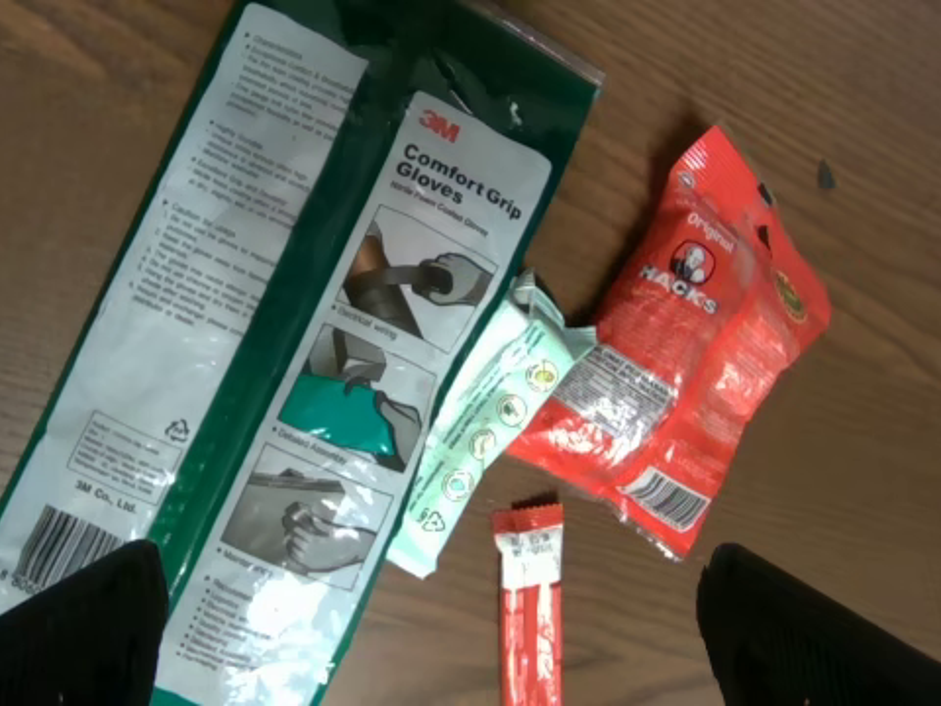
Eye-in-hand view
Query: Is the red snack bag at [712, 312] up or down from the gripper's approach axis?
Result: In the end effector's frame, pointing straight at the red snack bag at [712, 312] requires the gripper to move down.
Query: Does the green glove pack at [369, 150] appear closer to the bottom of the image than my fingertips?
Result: No.
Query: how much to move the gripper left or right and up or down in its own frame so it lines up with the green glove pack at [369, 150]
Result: In gripper coordinates, pointing the fingers straight at the green glove pack at [369, 150] calls for a shift of 0.8 in to the left and 1.4 in up.
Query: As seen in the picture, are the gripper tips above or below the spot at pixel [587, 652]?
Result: The gripper tips appear above the spot at pixel [587, 652] in the picture.
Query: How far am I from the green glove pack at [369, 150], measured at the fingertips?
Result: Distance from the claw tips to the green glove pack at [369, 150] is estimated at 6.9 in.
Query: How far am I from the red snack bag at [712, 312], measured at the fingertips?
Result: Distance from the claw tips to the red snack bag at [712, 312] is estimated at 8.3 in.
